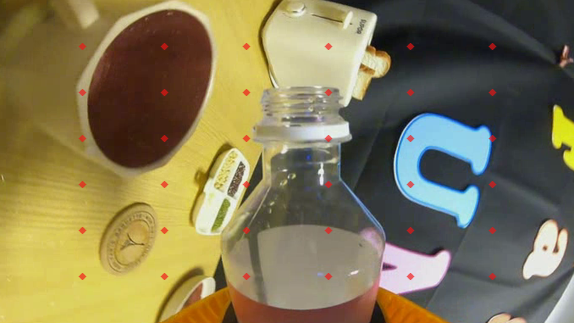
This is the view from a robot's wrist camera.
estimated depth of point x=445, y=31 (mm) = 812
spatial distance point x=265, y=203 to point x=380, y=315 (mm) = 78
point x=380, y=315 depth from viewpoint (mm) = 100
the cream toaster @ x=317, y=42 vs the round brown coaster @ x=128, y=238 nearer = round brown coaster
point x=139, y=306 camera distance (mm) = 268
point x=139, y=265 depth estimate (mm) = 266
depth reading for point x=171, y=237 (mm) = 332
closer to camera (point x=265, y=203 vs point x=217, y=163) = point x=265, y=203
